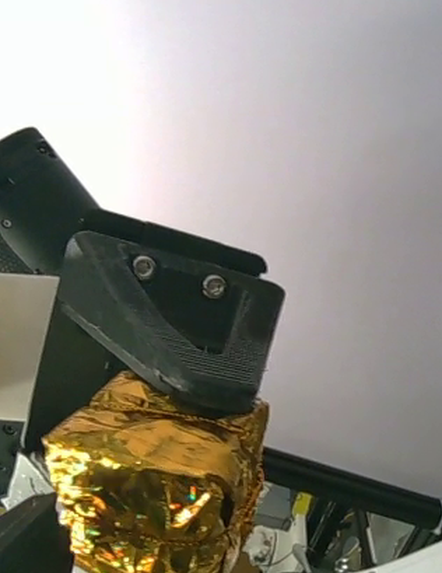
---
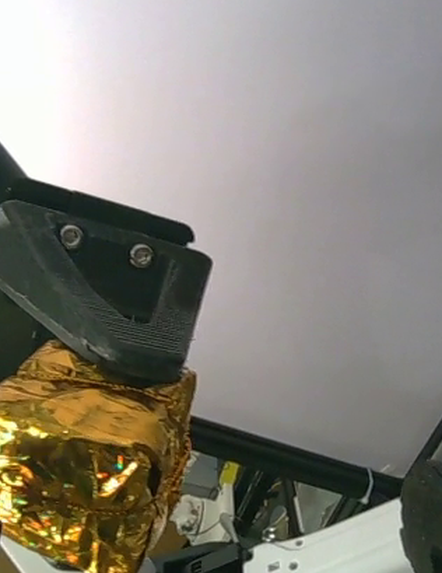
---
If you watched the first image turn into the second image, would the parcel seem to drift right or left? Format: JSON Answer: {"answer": "left"}
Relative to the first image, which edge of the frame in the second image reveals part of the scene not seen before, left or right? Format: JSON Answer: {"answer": "right"}
